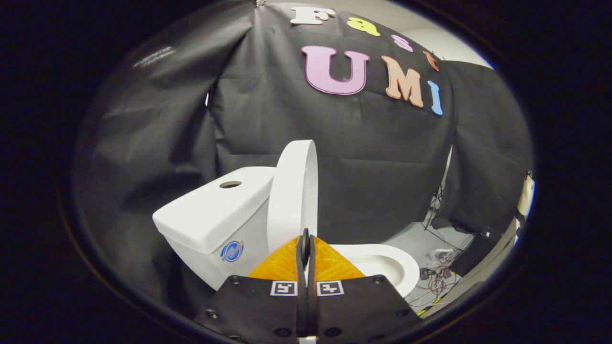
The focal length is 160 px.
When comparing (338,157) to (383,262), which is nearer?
(383,262)

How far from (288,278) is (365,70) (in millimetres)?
823

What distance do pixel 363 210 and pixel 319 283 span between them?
0.785 m

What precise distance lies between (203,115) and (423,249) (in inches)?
59.39

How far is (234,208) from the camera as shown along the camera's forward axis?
19.4cm

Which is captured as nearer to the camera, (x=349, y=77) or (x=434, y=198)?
(x=349, y=77)

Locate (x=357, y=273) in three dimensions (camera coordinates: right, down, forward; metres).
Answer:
(0.030, 0.069, 0.078)

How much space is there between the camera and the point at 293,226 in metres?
0.131

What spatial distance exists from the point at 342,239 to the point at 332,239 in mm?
63

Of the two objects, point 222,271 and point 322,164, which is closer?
point 222,271

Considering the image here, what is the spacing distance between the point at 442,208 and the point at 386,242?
2.605ft

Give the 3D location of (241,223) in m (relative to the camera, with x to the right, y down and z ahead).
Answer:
(-0.099, 0.076, 0.205)

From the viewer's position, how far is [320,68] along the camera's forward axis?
50.5 cm

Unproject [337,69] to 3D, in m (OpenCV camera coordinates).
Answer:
(0.120, -0.540, 0.512)

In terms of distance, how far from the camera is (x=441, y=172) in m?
0.857

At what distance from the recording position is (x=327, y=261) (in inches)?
3.70

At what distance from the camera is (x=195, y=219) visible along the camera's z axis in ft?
0.495

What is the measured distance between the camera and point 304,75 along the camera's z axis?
515 mm

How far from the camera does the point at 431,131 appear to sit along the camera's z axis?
2.341 feet

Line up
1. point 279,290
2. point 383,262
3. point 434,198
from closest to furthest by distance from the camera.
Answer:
point 279,290 < point 383,262 < point 434,198

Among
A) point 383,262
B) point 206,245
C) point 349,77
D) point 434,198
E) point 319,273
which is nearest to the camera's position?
point 319,273

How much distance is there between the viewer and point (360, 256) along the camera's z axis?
16.77 inches

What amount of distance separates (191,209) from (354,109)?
2.234ft
